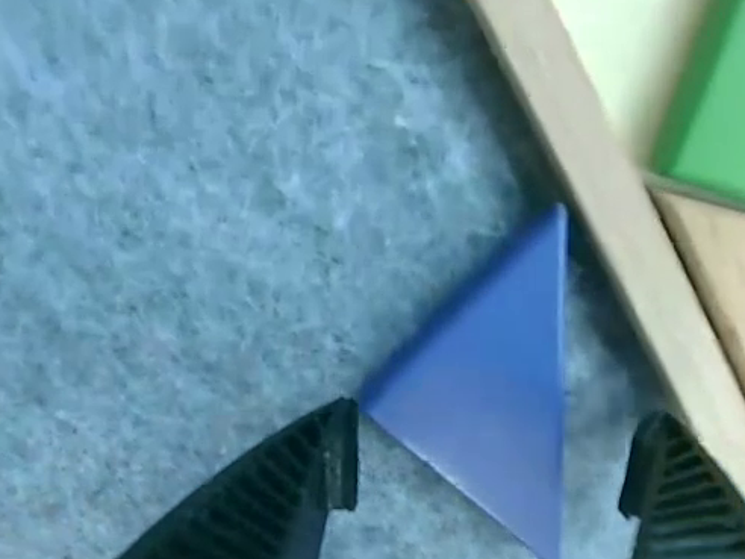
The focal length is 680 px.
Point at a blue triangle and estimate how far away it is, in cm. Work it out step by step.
Position in the image: (468, 396)
Edges: (368, 383), (562, 386)
Apparent size = √((562 - 368)² + (386 - 383)²) = 194 px
Real size ≈ 3.2 cm
Distance from the camera = focal length · real size / apparent size = 680 · 3.2 / 194 = 11.2 cm
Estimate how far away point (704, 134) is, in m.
0.098
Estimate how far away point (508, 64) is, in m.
0.098
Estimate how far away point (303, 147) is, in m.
0.108
